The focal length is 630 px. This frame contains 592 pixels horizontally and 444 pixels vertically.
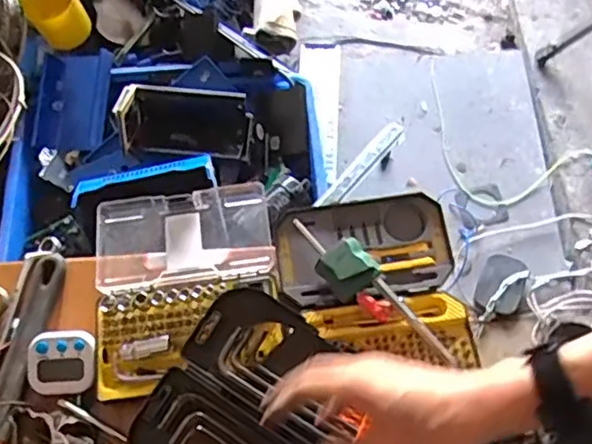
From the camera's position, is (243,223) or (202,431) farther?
(243,223)

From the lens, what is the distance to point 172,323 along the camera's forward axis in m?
0.646

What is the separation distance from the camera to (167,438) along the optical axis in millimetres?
590

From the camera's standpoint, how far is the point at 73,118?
4.169ft

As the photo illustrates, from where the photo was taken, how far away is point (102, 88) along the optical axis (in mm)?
1266

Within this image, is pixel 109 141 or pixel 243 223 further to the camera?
pixel 109 141

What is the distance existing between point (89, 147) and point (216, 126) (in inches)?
10.26

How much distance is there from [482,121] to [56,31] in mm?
1052

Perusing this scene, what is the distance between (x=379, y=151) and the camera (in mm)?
1187

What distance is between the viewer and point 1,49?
1276mm

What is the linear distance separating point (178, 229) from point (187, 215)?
0.020 m

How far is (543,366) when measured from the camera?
40.0cm

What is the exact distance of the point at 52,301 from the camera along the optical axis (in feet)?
2.224

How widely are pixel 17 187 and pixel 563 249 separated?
3.921 ft

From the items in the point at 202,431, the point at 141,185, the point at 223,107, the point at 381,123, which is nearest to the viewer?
the point at 202,431

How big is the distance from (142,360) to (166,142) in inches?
25.91

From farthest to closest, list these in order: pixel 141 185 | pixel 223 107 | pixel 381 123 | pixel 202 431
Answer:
pixel 381 123, pixel 223 107, pixel 141 185, pixel 202 431

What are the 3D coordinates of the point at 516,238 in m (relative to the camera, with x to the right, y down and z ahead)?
(0.523, 0.038, 1.493)

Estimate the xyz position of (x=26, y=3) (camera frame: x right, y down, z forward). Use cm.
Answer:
(-58.0, -47.0, 135.5)

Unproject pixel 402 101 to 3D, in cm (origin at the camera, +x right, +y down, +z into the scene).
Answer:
(28.6, -32.2, 168.9)

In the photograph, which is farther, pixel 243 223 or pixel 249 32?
pixel 249 32

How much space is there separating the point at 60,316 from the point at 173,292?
129 millimetres

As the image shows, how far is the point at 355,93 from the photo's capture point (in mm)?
1705
